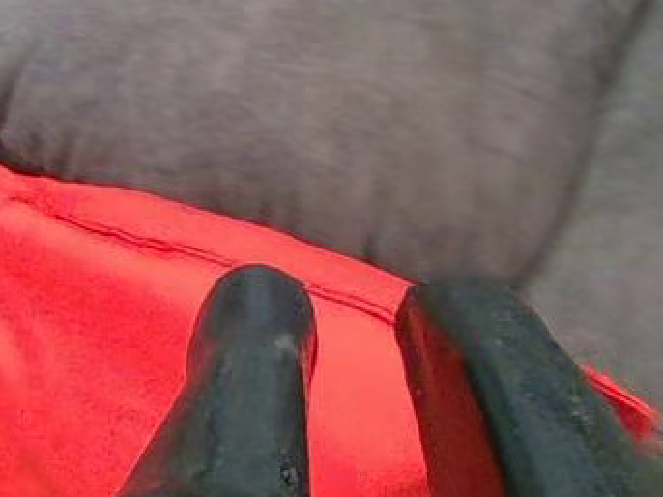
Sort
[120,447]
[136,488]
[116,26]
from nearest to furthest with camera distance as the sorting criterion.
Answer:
[136,488]
[120,447]
[116,26]

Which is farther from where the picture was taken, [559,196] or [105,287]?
[559,196]

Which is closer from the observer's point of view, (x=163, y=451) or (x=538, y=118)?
(x=163, y=451)

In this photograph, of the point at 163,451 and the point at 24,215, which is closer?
the point at 163,451

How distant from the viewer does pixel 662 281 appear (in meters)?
0.302

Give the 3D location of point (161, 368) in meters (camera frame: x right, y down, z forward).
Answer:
(-0.050, 0.035, 0.222)

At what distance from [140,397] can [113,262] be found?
4.2 centimetres

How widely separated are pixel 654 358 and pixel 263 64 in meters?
0.174

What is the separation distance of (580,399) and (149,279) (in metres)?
0.171

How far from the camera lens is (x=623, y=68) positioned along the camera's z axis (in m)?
0.371

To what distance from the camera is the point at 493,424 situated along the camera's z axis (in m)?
0.071

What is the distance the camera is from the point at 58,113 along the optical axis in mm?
276

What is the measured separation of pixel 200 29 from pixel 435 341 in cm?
20.1

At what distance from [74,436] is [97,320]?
0.039 metres

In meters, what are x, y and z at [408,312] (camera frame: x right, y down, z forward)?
(0.010, 0.008, 0.103)

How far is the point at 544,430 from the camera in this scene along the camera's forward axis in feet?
0.222

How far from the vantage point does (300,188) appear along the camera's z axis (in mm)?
254

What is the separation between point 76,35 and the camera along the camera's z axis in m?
0.273

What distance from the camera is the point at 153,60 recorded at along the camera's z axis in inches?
10.37

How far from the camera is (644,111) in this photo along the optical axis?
350mm

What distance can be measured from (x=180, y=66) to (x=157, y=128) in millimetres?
22

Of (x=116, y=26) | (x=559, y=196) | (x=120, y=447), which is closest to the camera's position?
(x=120, y=447)

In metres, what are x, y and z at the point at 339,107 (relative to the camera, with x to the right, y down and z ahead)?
(0.002, -0.046, 0.256)
